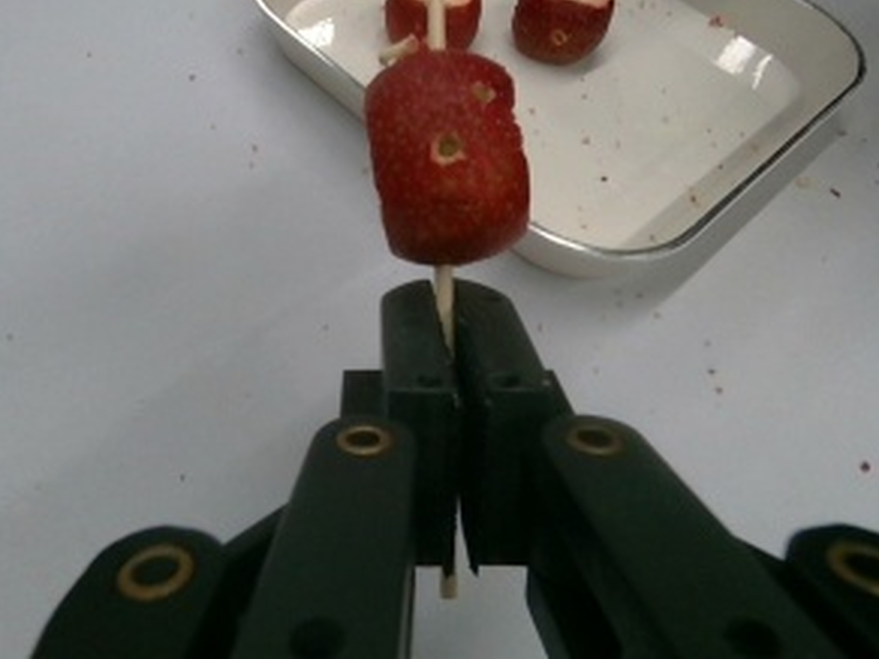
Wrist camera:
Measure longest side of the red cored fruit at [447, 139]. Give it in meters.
0.028 meters.
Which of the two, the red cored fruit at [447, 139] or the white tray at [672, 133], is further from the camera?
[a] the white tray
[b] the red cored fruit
a
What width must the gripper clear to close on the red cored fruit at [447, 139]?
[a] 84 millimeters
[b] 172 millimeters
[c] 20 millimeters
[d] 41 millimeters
c
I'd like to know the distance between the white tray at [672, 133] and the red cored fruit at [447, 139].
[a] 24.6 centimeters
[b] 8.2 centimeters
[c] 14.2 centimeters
c
